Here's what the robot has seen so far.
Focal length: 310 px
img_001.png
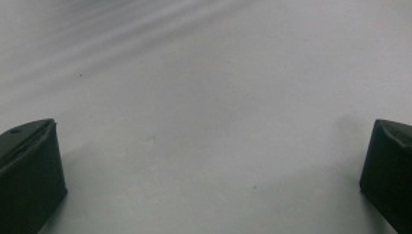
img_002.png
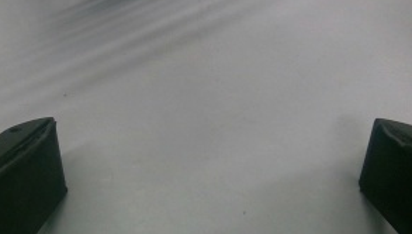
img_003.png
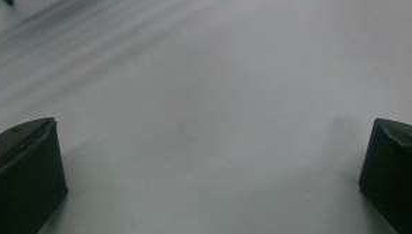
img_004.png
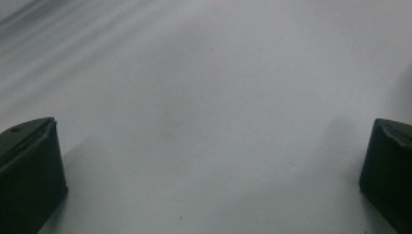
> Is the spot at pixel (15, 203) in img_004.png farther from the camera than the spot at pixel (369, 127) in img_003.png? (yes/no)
no
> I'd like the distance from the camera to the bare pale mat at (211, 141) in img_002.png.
10.6 cm
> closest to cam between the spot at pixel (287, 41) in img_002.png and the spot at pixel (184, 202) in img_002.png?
the spot at pixel (184, 202) in img_002.png
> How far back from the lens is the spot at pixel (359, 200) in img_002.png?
9.9 cm
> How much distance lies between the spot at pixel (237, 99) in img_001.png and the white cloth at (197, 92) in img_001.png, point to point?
1.5 cm
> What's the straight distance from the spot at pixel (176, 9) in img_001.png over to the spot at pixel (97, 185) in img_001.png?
7.8 cm
